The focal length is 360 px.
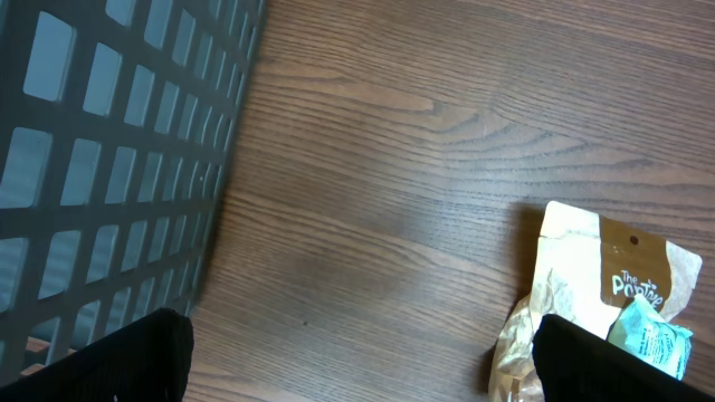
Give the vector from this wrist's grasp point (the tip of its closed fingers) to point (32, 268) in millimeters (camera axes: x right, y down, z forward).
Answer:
(-114, -10, 32)

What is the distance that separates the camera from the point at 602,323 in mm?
248

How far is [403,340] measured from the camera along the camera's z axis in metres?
0.315

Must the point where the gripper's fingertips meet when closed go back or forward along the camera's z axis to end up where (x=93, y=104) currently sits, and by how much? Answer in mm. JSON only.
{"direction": "forward", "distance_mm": 42}

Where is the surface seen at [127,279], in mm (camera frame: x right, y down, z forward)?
(-121, 40, 188)

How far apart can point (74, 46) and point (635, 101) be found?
37.2cm

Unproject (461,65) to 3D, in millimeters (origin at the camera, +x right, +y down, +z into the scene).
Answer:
(88, -117, 308)

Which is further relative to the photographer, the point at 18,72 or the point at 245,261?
the point at 245,261

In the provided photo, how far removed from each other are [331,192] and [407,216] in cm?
6.9

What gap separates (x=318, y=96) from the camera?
317mm

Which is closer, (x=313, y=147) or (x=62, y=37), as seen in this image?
(x=62, y=37)

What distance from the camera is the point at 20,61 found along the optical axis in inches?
4.17

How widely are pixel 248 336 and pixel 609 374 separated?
0.309 m

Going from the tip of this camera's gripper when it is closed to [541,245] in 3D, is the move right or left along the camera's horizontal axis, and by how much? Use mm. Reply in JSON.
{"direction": "right", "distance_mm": 134}

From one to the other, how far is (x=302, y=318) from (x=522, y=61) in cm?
29.1

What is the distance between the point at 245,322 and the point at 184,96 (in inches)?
8.12

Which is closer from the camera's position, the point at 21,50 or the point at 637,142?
the point at 21,50

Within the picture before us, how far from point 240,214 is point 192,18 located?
171mm

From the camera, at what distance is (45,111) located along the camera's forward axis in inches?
4.63

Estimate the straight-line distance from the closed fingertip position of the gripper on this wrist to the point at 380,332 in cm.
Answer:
23.6

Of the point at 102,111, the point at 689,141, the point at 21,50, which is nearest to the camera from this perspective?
the point at 21,50

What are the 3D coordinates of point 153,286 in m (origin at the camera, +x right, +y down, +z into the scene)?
(-0.124, 0.051, 0.219)

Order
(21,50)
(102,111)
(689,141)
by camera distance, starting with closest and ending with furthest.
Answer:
1. (21,50)
2. (102,111)
3. (689,141)

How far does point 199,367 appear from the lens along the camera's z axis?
329 millimetres

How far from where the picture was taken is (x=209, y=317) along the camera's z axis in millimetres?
328

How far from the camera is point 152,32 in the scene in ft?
0.534

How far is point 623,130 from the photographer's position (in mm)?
299
